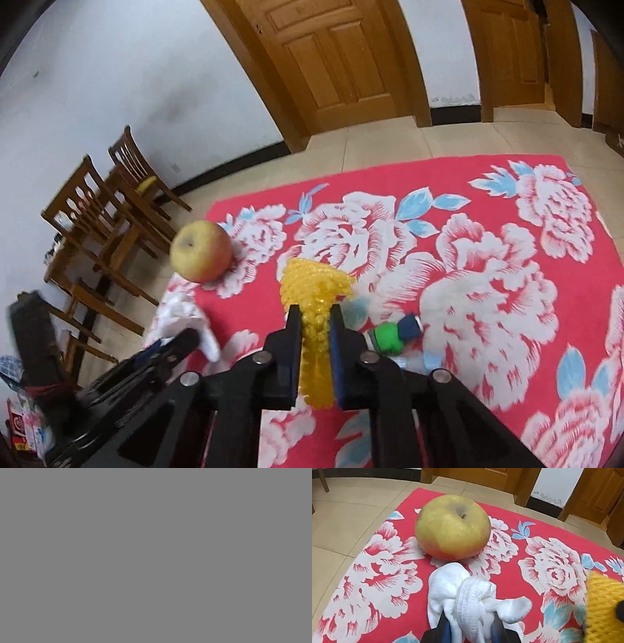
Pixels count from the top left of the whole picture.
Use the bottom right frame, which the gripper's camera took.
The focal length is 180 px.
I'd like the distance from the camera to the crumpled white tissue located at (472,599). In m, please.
approx. 0.105 metres
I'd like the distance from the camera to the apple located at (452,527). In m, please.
approx. 0.151 metres
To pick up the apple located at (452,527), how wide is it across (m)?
approx. 0.072 metres
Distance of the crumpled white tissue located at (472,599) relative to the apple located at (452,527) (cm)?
approx. 7.4 centimetres
